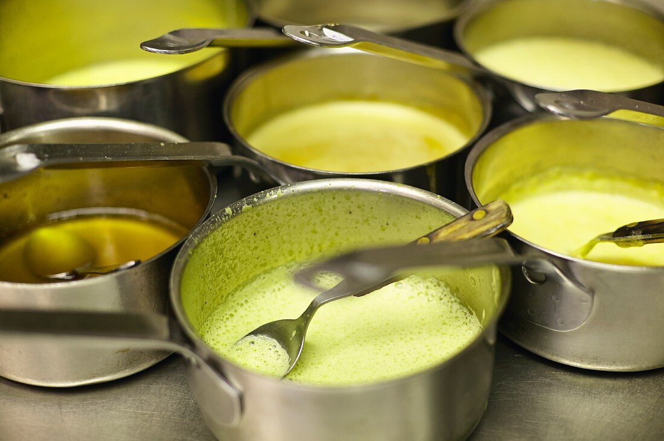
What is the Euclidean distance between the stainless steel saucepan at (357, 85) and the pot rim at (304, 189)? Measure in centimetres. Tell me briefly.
Around 20.0cm, point to point.
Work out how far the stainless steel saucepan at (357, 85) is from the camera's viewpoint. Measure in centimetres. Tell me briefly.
74.8cm, roughly.
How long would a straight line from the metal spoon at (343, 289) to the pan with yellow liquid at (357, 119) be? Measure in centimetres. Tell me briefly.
Approximately 23.2cm.
